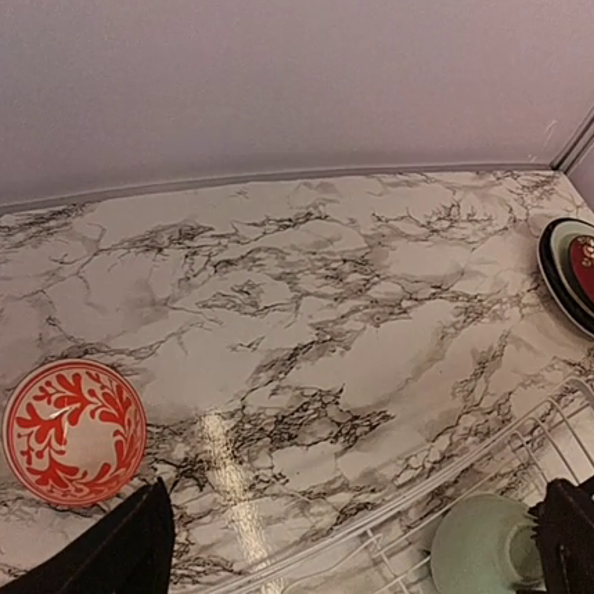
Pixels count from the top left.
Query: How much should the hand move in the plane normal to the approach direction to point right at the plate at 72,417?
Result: 230 millimetres left, 158 millimetres down
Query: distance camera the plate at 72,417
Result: 326 millimetres
